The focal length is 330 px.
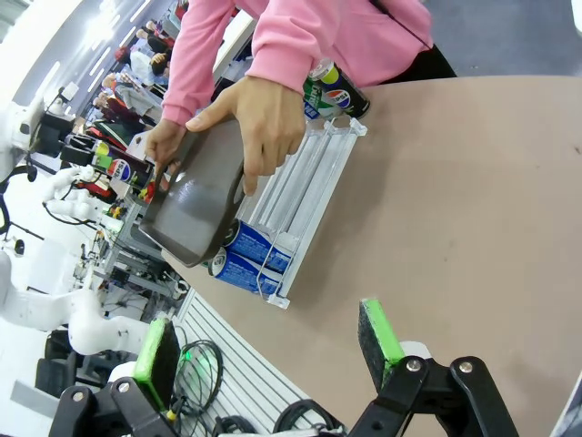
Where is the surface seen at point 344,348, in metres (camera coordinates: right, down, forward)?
(0.077, 0.178, 0.461)

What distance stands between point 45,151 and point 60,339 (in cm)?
317.2

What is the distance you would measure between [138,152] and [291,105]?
7.418 feet

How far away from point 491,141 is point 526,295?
9.22 inches

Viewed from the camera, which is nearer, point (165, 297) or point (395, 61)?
point (395, 61)

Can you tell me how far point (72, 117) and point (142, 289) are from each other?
2.973 metres

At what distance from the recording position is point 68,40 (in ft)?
11.211

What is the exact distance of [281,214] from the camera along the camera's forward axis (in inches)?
27.30

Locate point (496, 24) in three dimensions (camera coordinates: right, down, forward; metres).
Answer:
(1.294, -1.278, 1.511)

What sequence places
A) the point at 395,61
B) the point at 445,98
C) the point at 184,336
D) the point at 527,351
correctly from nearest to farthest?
the point at 527,351, the point at 445,98, the point at 395,61, the point at 184,336

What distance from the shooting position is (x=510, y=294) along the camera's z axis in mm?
325

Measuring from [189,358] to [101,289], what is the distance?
102.84 inches

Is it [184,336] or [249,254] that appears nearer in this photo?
[249,254]

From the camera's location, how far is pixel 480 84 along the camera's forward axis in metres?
0.465

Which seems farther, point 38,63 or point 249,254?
point 38,63

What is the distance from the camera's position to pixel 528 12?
1.347 meters

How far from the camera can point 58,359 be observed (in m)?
2.649

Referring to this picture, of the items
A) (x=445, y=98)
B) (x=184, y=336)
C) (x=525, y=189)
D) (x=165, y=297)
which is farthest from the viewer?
(x=165, y=297)

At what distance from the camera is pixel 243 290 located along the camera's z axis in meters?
0.690

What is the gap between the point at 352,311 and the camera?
479mm

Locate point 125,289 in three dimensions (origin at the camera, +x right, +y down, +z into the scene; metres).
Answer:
(-1.693, 0.634, 3.050)

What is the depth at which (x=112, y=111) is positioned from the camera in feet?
12.764

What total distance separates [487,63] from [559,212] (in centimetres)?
168.2
